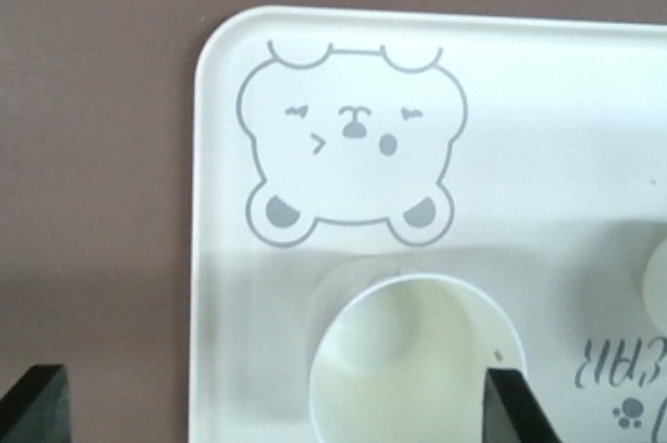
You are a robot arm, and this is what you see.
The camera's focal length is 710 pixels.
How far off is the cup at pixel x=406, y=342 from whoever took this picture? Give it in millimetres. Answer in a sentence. The distance from the camera to the cup at pixel x=406, y=342 is 318 millimeters.
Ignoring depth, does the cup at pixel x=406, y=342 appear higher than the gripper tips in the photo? Yes.
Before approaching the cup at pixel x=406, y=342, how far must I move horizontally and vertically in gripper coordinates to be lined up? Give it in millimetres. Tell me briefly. Shift 49 millimeters to the right and 42 millimeters down.
